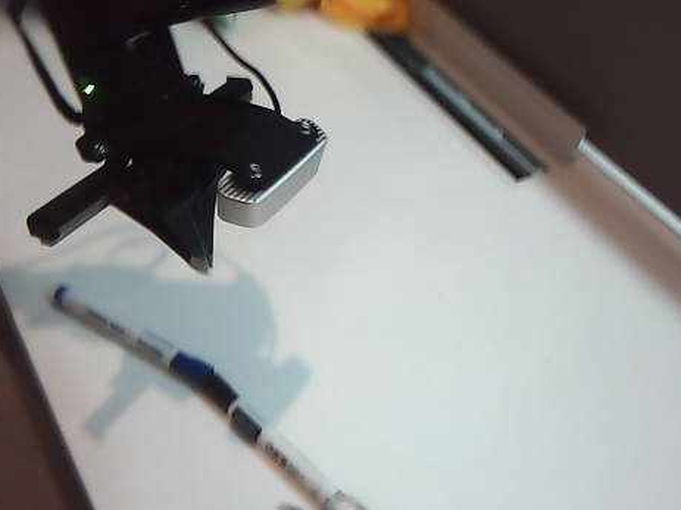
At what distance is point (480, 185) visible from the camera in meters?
0.798

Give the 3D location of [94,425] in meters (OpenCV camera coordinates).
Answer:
(-0.179, 0.125, 0.501)

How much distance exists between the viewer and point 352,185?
748 mm

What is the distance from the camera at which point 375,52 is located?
0.970 m

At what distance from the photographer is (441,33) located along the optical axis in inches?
38.65

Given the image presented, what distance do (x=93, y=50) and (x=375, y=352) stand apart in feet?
1.156

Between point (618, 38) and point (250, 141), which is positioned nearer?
point (250, 141)

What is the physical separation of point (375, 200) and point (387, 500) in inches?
13.44

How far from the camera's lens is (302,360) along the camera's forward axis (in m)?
0.574

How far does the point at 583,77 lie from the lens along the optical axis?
83.6cm

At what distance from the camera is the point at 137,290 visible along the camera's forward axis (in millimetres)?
592

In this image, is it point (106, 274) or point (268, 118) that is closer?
point (268, 118)

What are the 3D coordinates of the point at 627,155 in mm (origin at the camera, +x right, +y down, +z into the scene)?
(358, -125, 820)

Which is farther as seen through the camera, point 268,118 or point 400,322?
point 400,322

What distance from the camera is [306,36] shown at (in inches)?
37.71

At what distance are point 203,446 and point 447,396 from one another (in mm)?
210

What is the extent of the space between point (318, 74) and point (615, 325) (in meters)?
0.493

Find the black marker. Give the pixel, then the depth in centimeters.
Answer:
(272, 453), 50.4 centimeters
